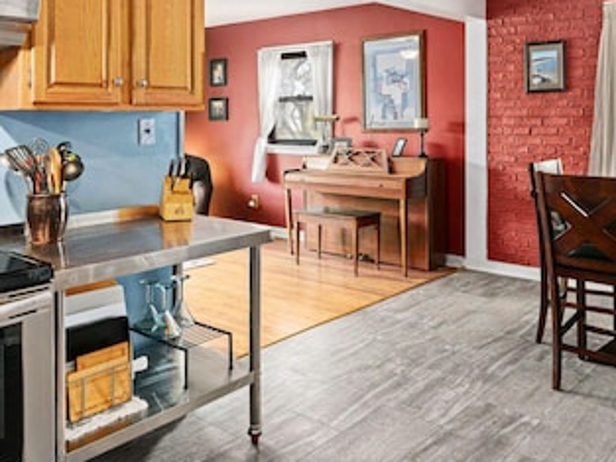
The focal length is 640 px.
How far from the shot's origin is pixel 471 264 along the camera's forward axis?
5.63m

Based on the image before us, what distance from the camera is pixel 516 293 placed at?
481 cm

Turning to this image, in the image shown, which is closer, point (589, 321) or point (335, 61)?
point (589, 321)

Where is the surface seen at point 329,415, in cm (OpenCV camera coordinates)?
(10, 80, 292)

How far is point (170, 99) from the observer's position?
2.61 m

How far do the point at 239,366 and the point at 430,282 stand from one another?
2.82 m

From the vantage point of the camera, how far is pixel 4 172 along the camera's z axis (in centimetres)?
239

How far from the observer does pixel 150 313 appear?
9.12 feet

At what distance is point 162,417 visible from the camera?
7.61ft

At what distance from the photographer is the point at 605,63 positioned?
4.59 metres

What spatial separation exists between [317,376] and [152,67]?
1732mm

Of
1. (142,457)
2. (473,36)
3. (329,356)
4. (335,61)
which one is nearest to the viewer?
(142,457)

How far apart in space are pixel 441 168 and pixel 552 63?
129cm

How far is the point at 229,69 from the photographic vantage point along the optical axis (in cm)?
745

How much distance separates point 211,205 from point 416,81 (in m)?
3.01

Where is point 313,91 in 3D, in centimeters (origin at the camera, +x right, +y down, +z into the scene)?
(7, -145, 654)

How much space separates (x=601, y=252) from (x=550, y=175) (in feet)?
1.53

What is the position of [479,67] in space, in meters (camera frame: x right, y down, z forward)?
(1.46, -1.40, 5.33)

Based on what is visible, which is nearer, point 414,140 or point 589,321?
point 589,321

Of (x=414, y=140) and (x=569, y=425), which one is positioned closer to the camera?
(x=569, y=425)

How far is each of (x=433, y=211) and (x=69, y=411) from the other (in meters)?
4.01

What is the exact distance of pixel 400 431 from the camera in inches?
109

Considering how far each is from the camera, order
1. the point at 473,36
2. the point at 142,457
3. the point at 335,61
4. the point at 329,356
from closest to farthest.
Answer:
the point at 142,457 < the point at 329,356 < the point at 473,36 < the point at 335,61
